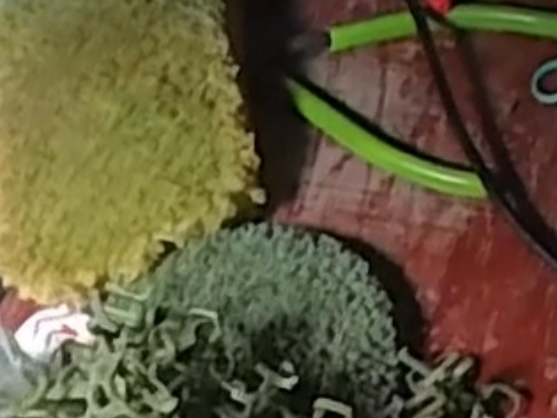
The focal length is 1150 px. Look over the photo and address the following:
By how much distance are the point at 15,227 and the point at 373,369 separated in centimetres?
14.1

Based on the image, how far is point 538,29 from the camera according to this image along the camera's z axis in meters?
0.477

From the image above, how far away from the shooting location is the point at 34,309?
17.53 inches

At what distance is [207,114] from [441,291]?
107 mm

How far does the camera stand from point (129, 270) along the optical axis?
1.403ft

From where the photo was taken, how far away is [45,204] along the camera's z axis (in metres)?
0.436

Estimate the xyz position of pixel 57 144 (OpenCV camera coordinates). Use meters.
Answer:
(-0.078, -0.023, 0.442)

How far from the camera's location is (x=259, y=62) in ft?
1.627

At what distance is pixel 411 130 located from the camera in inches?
18.42

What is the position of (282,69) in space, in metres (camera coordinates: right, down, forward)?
(0.002, -0.059, 0.499)

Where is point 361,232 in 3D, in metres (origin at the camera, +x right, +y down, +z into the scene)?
(0.032, 0.009, 0.443)

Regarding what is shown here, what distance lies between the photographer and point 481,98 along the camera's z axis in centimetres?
46.7

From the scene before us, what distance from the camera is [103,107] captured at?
443mm

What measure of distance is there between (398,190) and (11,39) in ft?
0.523

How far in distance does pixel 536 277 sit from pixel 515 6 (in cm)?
12.8

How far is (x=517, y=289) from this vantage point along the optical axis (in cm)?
41.5

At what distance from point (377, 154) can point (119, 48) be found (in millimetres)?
104
